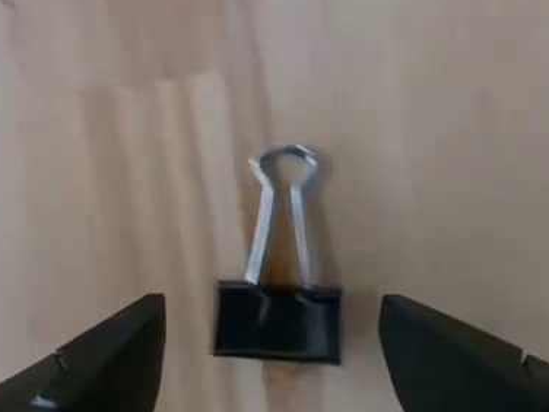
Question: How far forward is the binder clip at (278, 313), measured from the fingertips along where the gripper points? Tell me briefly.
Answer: The approach-axis offset between the TCP and the binder clip at (278, 313) is 0.8 in.

